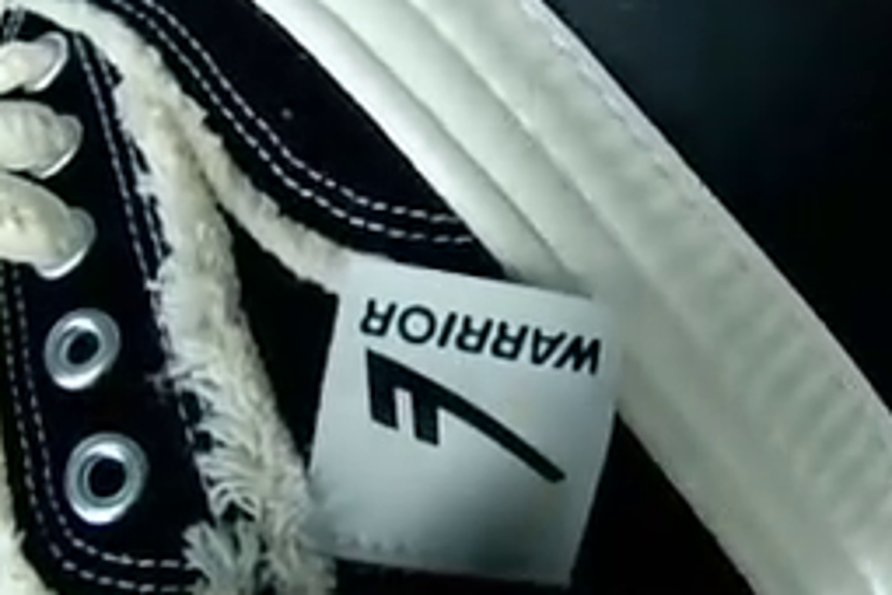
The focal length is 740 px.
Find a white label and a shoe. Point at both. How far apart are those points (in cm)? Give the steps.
White label: pixel (463, 390), depth ≈ 8.1 cm
Shoe: pixel (302, 225), depth ≈ 9.1 cm
Offset across the image ≈ 2.8 cm
Depth offset = 9.1 − 8.1 = 1.0 cm
Straight-line distance = √(offset across the image² + depth offset²) = √(2.8² + 1.0²) = 3.0 cm
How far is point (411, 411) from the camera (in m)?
0.081
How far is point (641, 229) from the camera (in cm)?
8.8
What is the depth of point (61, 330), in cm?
9.0
